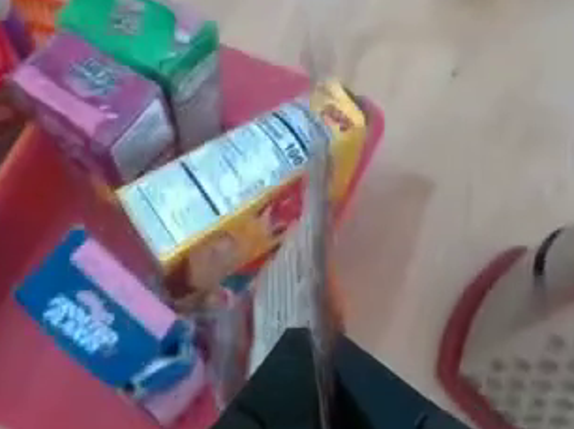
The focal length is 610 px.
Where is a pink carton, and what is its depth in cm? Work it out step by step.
Position in the image: (92, 100)
Edges: (61, 146), (134, 73)
Size in pixels = sqrt((134 - 61)^2 + (146 - 73)^2) = 103 px
Actual size: about 5.3 cm
Distance from the camera = focal length * actual size / size in pixels = 610 * 5.3 / 103 = 31.4 cm
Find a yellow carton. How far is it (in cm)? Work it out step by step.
Position in the image: (214, 207)
Edges: (151, 246), (367, 128)
Size in pixels = sqrt((367 - 151)^2 + (246 - 128)^2) = 246 px
Actual size: about 11.7 cm
Distance from the camera = focal length * actual size / size in pixels = 610 * 11.7 / 246 = 29.0 cm
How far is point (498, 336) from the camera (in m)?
0.31
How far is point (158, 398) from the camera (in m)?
0.26
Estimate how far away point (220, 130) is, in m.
0.38
